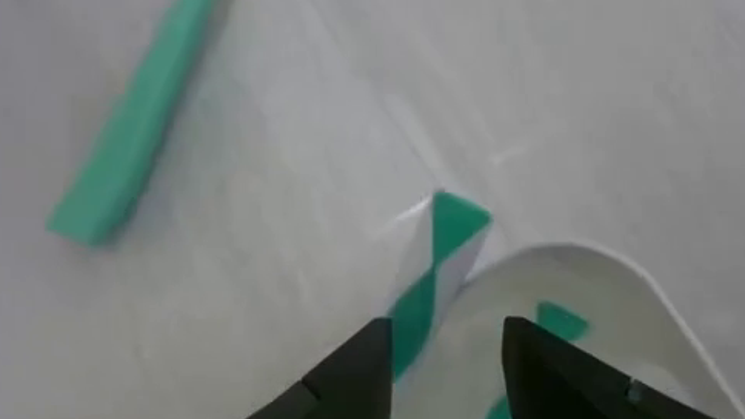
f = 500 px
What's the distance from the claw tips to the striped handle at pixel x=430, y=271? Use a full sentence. Measured at the fingertips, my distance to the striped handle at pixel x=430, y=271 is 73 millimeters.
